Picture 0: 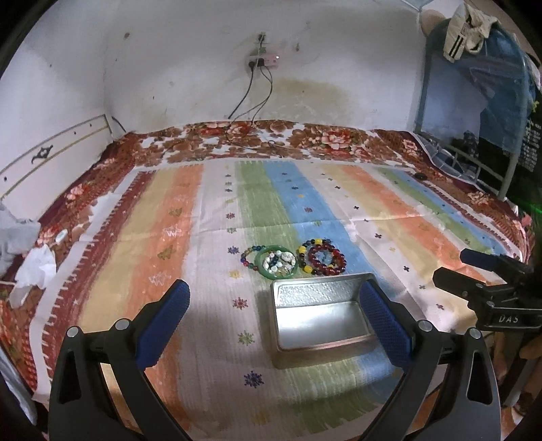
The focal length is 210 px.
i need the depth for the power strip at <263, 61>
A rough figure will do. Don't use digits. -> eighty-five centimetres
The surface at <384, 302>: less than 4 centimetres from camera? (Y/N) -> N
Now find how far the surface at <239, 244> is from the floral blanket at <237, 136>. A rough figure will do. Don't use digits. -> seventy-eight centimetres
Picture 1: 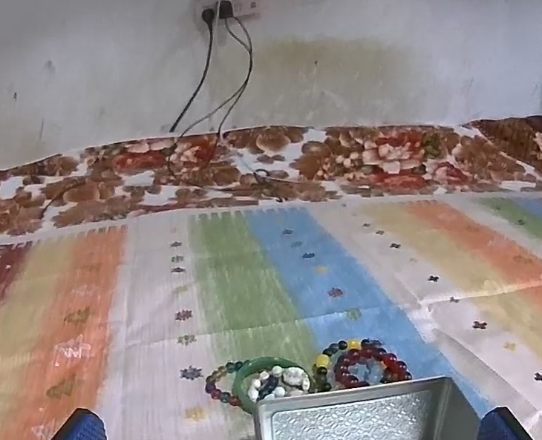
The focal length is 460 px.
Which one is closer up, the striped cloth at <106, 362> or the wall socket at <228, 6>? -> the striped cloth
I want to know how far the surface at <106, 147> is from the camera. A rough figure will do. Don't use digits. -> one hundred twenty-three centimetres
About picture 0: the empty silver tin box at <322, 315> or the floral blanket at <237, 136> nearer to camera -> the empty silver tin box
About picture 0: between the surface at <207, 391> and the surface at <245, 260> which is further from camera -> the surface at <245, 260>
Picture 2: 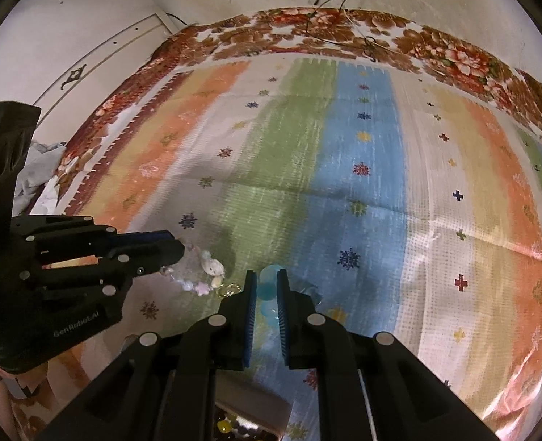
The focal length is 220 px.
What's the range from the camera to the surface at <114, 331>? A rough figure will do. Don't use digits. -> twenty centimetres
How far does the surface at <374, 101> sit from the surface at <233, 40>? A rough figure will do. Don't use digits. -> fifty-nine centimetres
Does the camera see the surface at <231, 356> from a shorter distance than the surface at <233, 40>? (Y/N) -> Y
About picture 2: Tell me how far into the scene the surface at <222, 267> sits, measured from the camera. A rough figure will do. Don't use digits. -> eighteen centimetres
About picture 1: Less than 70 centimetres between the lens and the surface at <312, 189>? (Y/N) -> N
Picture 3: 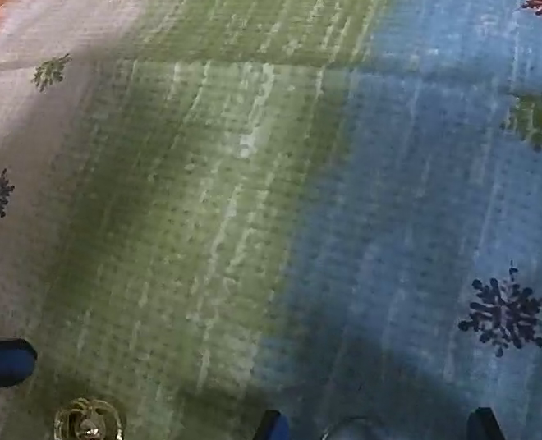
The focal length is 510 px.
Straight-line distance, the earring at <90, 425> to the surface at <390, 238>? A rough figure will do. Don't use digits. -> ten centimetres
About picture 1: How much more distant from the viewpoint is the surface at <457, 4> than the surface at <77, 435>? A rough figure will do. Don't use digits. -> one hundred seventeen centimetres
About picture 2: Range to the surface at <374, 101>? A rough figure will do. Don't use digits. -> thirty-two centimetres
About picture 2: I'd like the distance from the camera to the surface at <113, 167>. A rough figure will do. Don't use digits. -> thirty-six centimetres
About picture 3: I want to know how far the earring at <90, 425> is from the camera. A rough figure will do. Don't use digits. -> fourteen centimetres
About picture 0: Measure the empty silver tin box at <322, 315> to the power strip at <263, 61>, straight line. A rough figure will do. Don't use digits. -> one hundred fifteen centimetres
